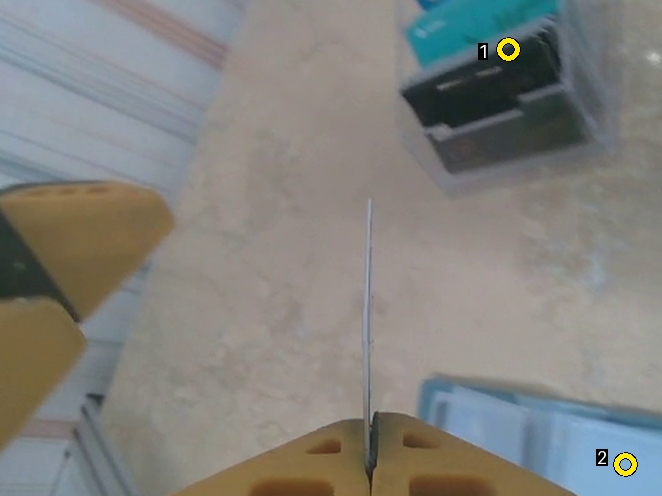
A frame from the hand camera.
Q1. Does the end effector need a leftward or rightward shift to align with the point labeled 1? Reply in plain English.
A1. My answer: right.

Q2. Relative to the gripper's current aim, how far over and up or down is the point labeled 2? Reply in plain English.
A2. 9.8cm to the right and 10.0cm down, roughly.

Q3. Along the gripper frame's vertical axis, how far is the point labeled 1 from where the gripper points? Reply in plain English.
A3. Moving 4.0cm up aligns it.

